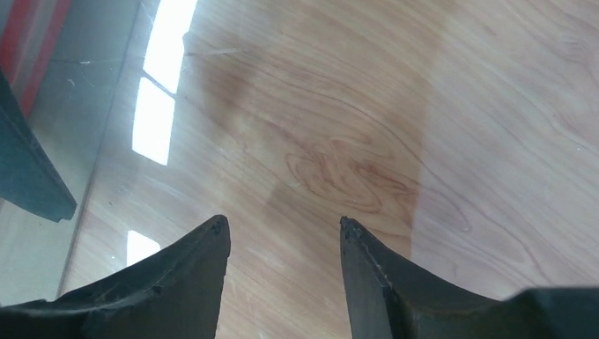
Is the gap between the camera and the point at x=308, y=110 smaller than 0.1 m? Write 1 for yes and 0 for no.

0

Is the point at x=142, y=279 nearer the camera than the point at x=558, y=75, or is it the reverse? Tell me briefly.

I'd say the point at x=142, y=279.

What depth would a depth sensor at the camera report for the point at x=569, y=118 in m? Tell me briefly.

About 0.139 m from the camera.

what depth is the point at x=36, y=134 at
Give it in m. Tell me briefly.

Somewhere near 0.183 m.

Does the point at x=149, y=166 fall at a range of less than 0.079 m from the camera? Write 1 for yes and 0 for no.

0

Quick check: how far is the point at x=36, y=134 from the point at x=308, y=110 in m? Tell me briefly.

Roughly 0.135 m in a straight line.

